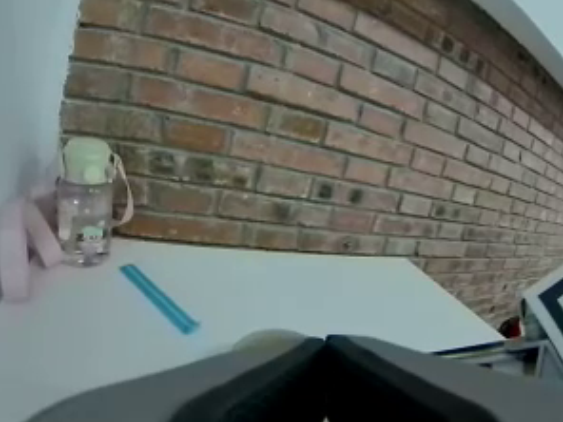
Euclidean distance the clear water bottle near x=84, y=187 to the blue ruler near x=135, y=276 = 15.1 centimeters
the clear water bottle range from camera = 32.7 centimeters
